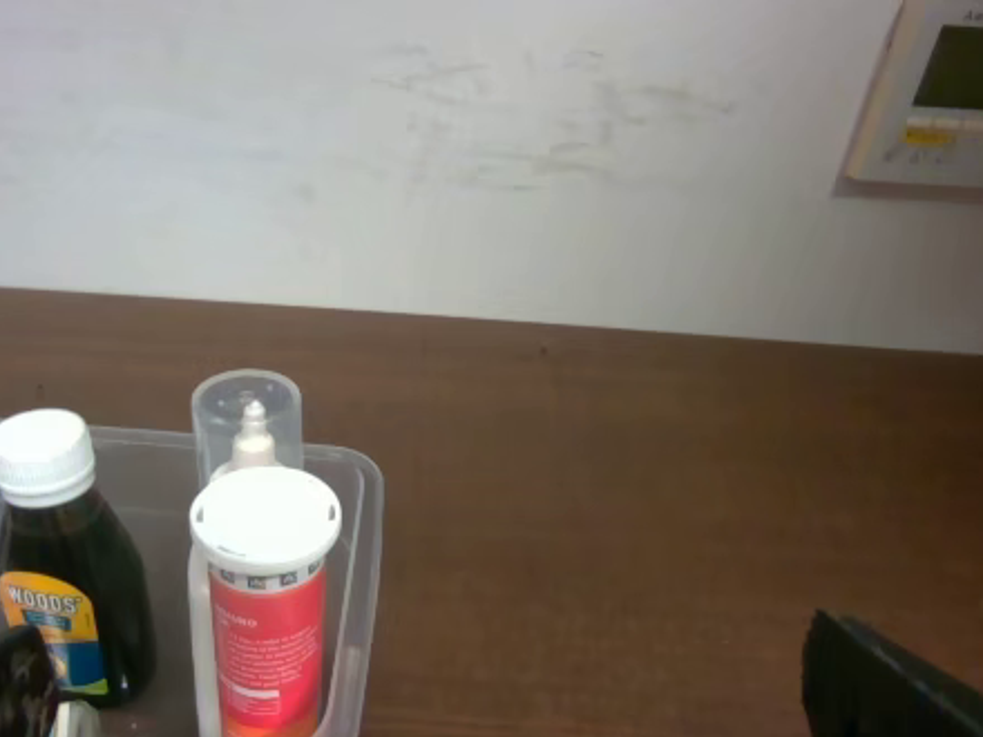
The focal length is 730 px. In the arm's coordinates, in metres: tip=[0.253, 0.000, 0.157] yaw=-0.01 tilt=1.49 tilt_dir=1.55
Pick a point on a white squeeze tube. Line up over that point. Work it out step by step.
White squeeze tube: pixel (244, 400)
Spot straight below the gripper: below the picture
Offset right in the picture ≈ -0.042 m
Offset up in the picture ≈ 0.110 m
Picture right, in the arm's axes = (cos(yaw), sin(yaw)) = (cos(-0.01), sin(-0.01)) = (1.000, -0.010)
Picture up, in the arm's axes = (-sin(yaw), cos(yaw)) = (0.010, 1.000)
Move = offset right · picture right + offset up · picture up = -0.042 · (1.000, -0.010) + 0.110 · (0.010, 1.000) = (-0.041, 0.110) m
Goal = tip + move = (0.253, 0.000) + (-0.041, 0.110) = (0.212, 0.110) m
Length of the move = √((-0.041)² + 0.110²) = 0.117 m
Lined up before the move (within 0.02 m)? 0.117 ≥ 0.02, so no
